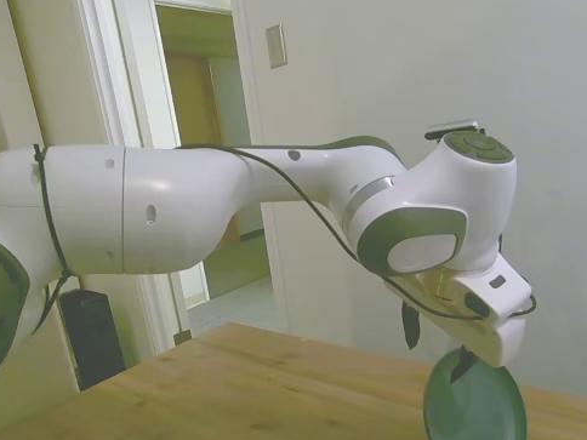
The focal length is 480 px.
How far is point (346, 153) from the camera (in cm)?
52.6
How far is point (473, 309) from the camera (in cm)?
52.9
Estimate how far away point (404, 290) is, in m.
0.645
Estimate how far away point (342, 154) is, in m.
0.526
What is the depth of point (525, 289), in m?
0.525
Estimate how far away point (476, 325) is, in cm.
56.3
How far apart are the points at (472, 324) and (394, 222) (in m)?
0.199
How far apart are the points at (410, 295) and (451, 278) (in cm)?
11.6
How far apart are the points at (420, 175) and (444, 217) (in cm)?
4.7
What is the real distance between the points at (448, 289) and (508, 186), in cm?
13.2
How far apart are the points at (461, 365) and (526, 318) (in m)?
0.121
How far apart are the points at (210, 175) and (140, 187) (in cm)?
6.1
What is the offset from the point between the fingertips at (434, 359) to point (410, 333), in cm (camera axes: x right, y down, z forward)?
-3.5, -3.7, 0.1
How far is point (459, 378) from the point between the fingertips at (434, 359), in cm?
5.4
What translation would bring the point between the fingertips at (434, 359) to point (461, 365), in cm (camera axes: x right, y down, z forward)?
1.6, -0.4, -6.5
